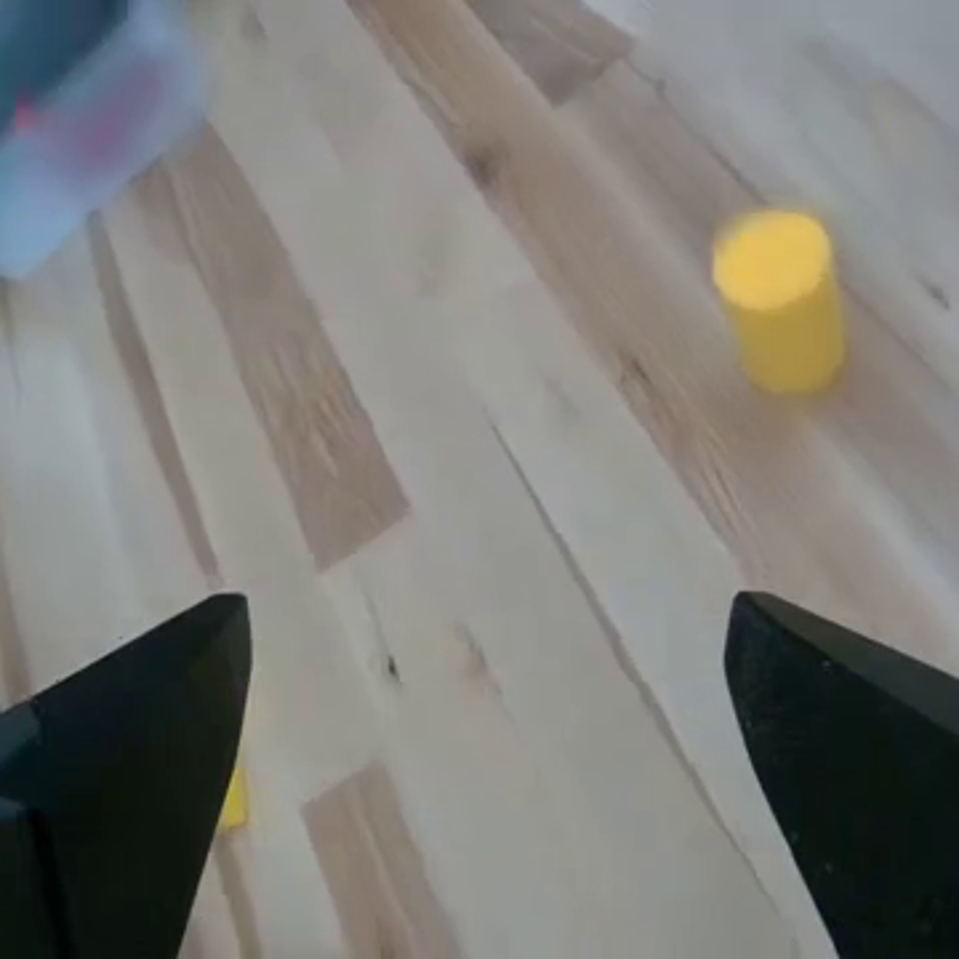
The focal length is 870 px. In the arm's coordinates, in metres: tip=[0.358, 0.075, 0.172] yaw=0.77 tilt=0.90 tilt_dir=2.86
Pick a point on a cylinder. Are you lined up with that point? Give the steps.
Cylinder: at (779, 297)
Spot straight below the gripper: (774, 750)
Error right in the picture ~ 0.030 m
Error up in the picture ~ 0.106 m
Picture right, in the arm's axes = (cos(yaw), sin(yaw)) = (cos(0.77), sin(0.77)) = (0.718, 0.696)
Picture up, in the arm's axes = (-sin(yaw), cos(yaw)) = (-0.696, 0.718)
Move = error right * picture right + error up * picture up = 0.030 * (0.718, 0.696) + 0.106 * (-0.696, 0.718) = (-0.052, 0.097) m
New position = tip + move = (0.358, 0.075) + (-0.052, 0.097) = (0.306, 0.172) m
Length of the move = sqrt((-0.052)**2 + 0.097**2) = 0.110 m
Lined up (within 0.02 m)? 0.110 >= 0.02, so no
